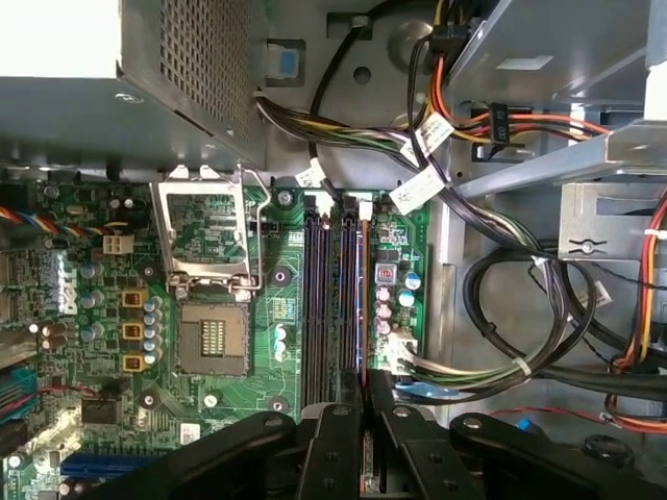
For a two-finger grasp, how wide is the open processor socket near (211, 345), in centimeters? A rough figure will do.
Best guess: 4 cm.

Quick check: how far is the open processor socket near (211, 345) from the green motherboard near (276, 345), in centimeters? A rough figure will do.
About 4 cm.

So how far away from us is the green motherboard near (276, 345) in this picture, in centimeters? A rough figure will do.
I'd estimate 23 cm.

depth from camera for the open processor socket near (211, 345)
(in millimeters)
Maybe 235 mm.

